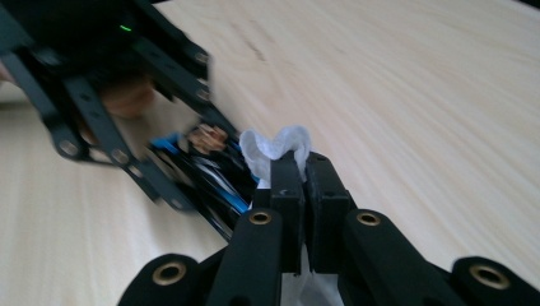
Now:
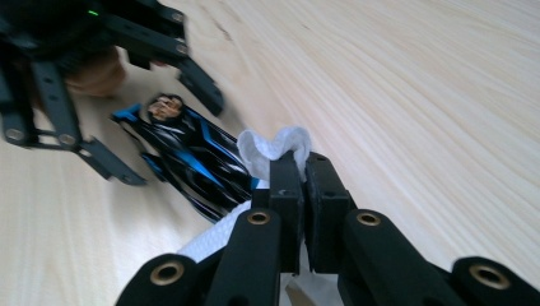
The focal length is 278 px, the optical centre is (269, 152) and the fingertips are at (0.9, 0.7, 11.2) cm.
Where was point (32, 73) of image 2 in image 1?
[66, 90]
